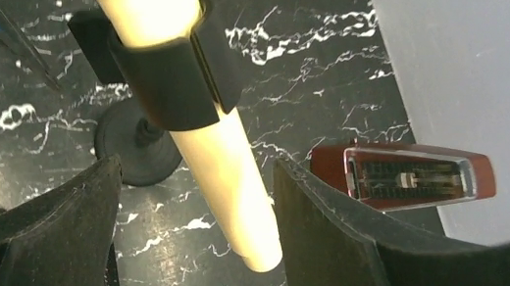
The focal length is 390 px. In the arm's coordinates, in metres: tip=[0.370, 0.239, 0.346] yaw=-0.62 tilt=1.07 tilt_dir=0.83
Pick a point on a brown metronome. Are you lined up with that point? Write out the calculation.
Brown metronome: pixel (389, 177)
Where the gripper would land if lowered straight down: (135, 181)
Error right in the picture ≈ 0.261 m
Error up in the picture ≈ 0.004 m
Picture right, in the arm's axes = (cos(yaw), sin(yaw)) = (cos(-0.62), sin(-0.62)) = (0.814, -0.581)
Picture up, in the arm's axes = (-sin(yaw), cos(yaw)) = (0.581, 0.814)
Move = error right × picture right + error up × picture up = 0.261 × (0.814, -0.581) + 0.004 × (0.581, 0.814) = (0.215, -0.148) m
Target = tip + move = (0.370, 0.239) + (0.215, -0.148) = (0.585, 0.091) m
Length of the move = √(0.215² + (-0.148)²) = 0.261 m
Lined up (within 0.02 m)? 0.261 ≥ 0.02, so no
